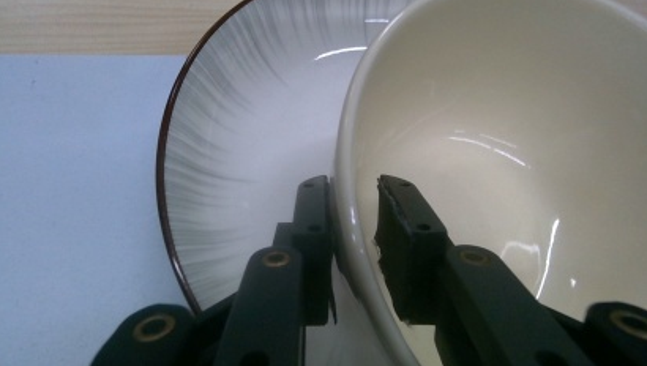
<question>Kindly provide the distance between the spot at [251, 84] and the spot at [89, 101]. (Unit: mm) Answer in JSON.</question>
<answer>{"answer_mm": 63}</answer>
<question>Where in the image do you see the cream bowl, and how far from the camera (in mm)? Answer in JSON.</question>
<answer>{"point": [474, 112], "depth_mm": 133}</answer>
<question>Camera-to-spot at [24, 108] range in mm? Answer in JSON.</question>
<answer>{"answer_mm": 123}</answer>
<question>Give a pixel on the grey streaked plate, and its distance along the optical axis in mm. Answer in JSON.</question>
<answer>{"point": [239, 128], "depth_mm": 126}</answer>
